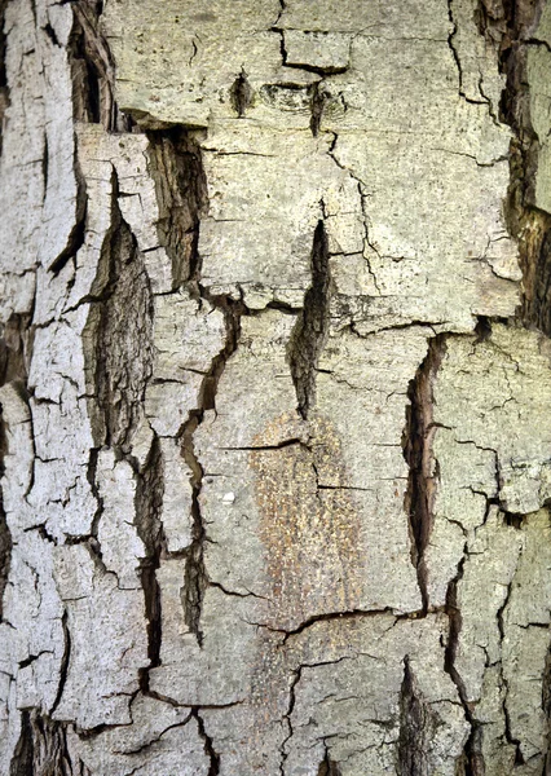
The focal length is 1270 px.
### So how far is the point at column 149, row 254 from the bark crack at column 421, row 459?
approximately 0.133 meters

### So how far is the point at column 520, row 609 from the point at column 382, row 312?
approximately 0.131 meters

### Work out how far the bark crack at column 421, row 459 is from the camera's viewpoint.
approximately 0.497 meters

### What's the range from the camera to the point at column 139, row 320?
approximately 0.504 meters

